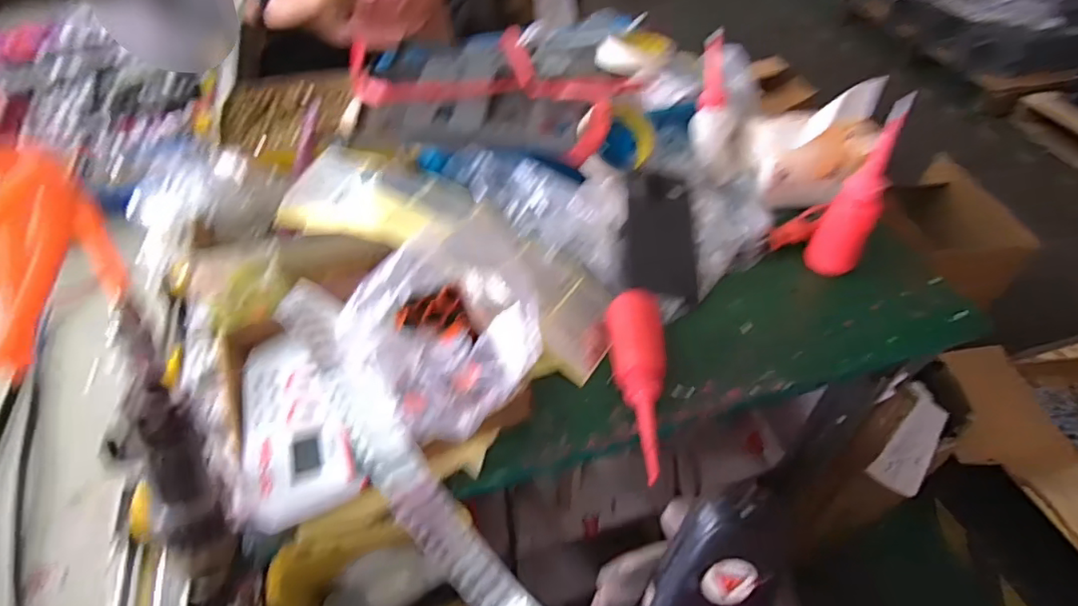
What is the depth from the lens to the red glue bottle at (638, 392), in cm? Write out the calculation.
Edges: (629, 289), (653, 485)
Real size parallel to the image plane ≈ 16.9 cm
Apparent size = √((653 - 629)² + (485 - 289)²) = 197 px
Focal length ≈ 570 px
Depth = focal length × real size / apparent size = 570 × 16.9 / 197 = 48.9 cm
